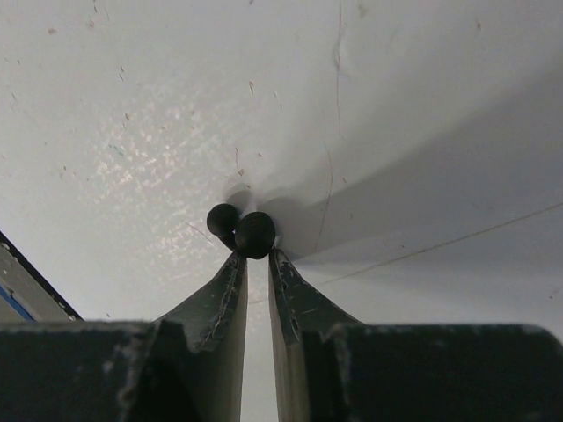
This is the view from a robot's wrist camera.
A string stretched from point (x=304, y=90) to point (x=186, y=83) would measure 41 mm.
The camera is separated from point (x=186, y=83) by 125 mm.
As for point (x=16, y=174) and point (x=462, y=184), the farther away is point (x=16, y=174).
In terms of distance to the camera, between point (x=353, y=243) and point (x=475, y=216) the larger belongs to point (x=353, y=243).
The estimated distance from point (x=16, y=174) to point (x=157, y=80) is 120 mm.
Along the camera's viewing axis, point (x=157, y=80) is 128 mm out.
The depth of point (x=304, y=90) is 111 mm.
